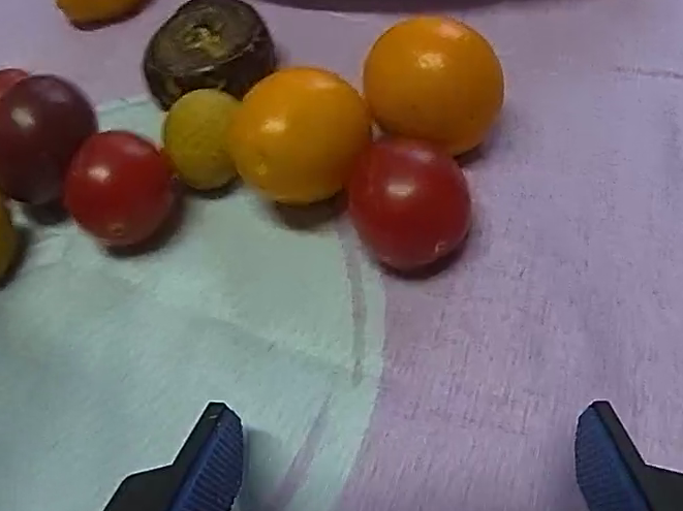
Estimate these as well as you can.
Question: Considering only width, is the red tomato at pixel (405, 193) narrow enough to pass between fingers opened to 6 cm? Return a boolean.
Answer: True

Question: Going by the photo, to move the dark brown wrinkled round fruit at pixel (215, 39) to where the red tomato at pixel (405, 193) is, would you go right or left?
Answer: Right.

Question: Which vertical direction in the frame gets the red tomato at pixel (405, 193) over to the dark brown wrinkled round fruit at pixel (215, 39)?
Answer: Up.

